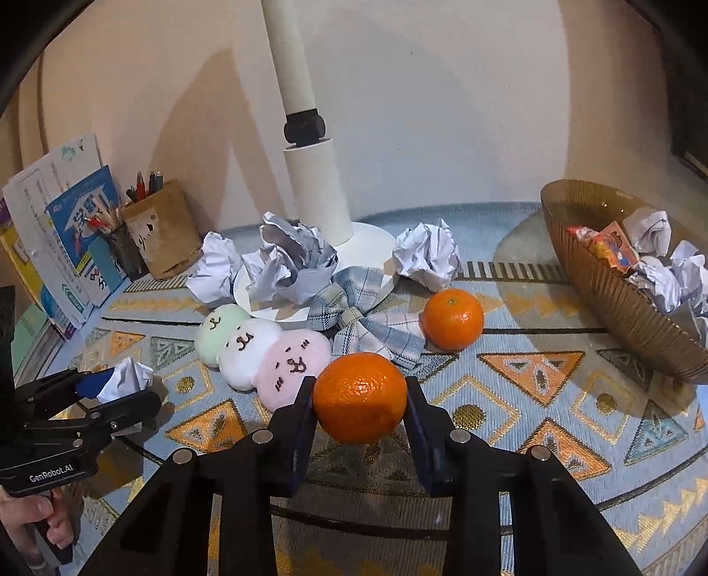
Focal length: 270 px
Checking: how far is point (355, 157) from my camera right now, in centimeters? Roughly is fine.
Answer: It's 26 centimeters away.
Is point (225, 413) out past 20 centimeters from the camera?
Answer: No
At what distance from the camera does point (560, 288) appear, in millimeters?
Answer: About 170 millimeters from the camera.
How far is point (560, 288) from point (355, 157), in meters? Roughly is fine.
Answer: Around 0.22 meters.
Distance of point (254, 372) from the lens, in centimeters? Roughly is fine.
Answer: Point (254, 372) sits about 14 centimeters away.
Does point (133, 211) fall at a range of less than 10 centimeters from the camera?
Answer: No
